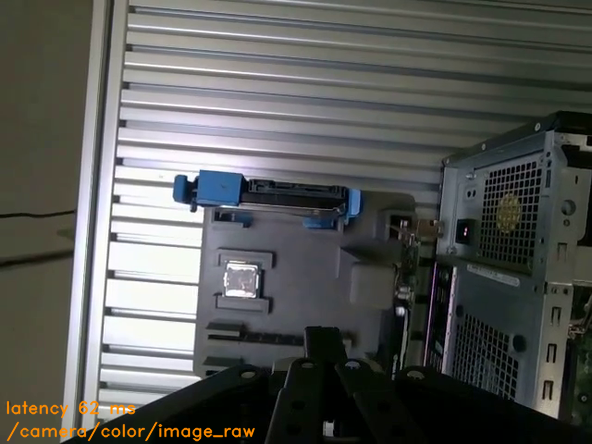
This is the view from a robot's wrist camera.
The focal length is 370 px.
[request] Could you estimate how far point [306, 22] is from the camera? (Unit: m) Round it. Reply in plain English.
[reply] The camera sees point [306, 22] at a depth of 0.38 m.
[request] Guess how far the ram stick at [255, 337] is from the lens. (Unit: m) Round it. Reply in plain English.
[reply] The camera sees the ram stick at [255, 337] at a depth of 0.37 m.
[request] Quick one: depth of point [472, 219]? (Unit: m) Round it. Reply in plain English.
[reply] From the viewpoint of this photo, point [472, 219] is 0.33 m away.
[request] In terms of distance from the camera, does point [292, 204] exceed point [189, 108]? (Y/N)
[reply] N.
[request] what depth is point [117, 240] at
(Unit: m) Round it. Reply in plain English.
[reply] Judging by eye, point [117, 240] is 0.38 m from the camera.
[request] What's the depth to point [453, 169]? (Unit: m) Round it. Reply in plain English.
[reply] Point [453, 169] lies at roughly 0.37 m from the camera.
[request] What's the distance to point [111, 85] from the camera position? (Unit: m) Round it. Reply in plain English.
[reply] Measured from the camera, point [111, 85] is 0.38 m away.
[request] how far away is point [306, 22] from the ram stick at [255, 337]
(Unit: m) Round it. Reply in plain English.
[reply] The straight-line distance between the ram stick at [255, 337] and point [306, 22] is 0.33 m.
